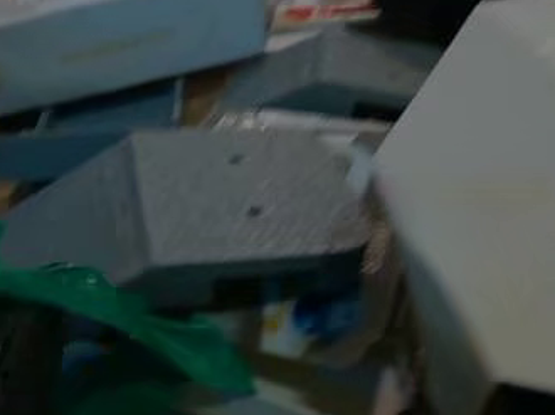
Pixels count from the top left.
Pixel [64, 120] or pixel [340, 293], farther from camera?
Pixel [64, 120].

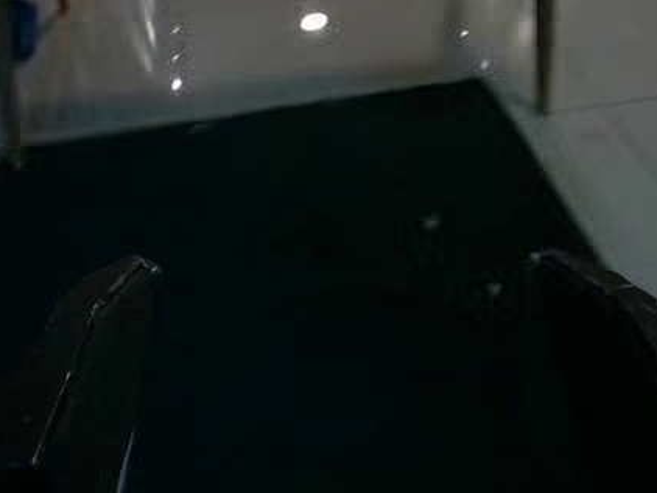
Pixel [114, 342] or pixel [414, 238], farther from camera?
Pixel [414, 238].

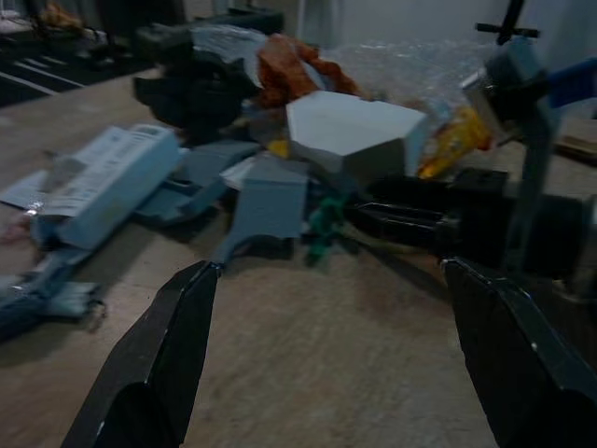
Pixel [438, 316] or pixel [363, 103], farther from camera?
Pixel [363, 103].

